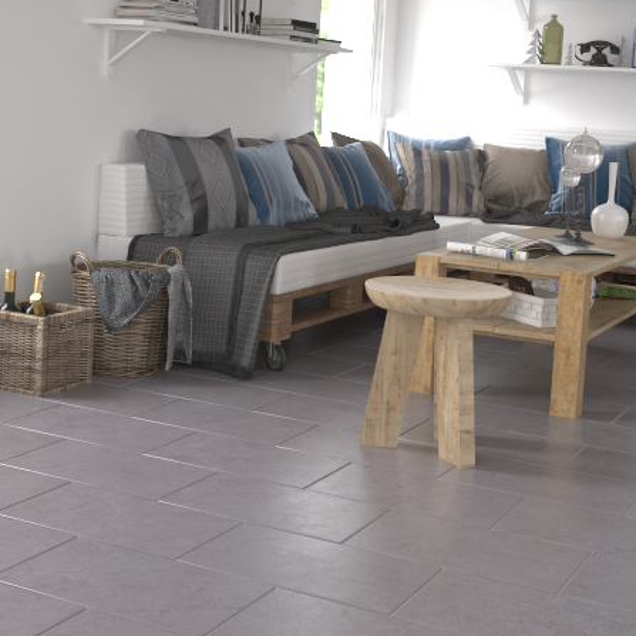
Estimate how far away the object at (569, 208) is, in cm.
528.8
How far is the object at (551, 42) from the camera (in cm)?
678.7
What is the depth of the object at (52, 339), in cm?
415.7
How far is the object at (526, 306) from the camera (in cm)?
447.1
